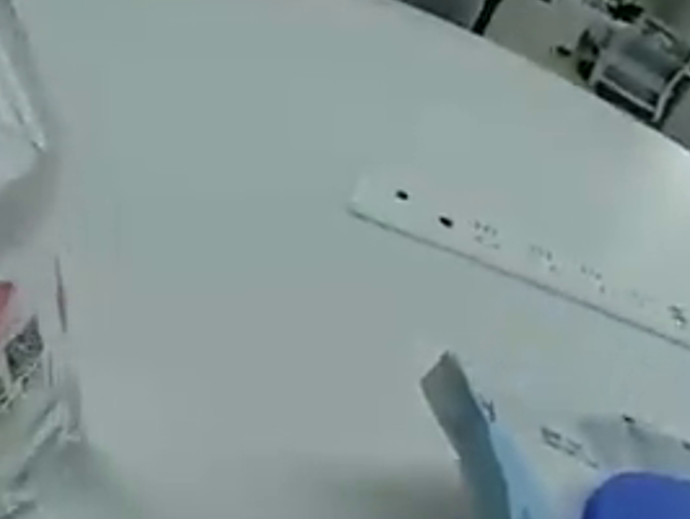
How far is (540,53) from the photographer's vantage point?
9.198ft

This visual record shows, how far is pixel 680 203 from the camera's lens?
0.56 meters

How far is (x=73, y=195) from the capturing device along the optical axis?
10.15 inches

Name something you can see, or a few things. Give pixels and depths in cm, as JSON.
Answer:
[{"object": "white bench", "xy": [258, 362], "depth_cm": 21.9}]

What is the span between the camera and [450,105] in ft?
1.67

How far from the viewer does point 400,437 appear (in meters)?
0.21

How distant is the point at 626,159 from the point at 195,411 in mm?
600

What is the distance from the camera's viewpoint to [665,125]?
274.7cm

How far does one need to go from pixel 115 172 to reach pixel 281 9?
1.214 feet

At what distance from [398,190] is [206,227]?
0.14 m

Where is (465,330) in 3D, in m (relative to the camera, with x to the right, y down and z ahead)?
(0.061, 0.036, 0.271)

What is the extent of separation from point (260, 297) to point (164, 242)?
2.19 inches

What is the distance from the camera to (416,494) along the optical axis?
0.19m

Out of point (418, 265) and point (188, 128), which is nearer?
point (418, 265)

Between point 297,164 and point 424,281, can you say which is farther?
point 297,164

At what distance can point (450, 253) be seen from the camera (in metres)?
0.32

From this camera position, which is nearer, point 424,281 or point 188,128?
point 424,281

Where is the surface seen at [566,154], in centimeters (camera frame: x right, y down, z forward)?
(22.0, -11.2, 52.2)
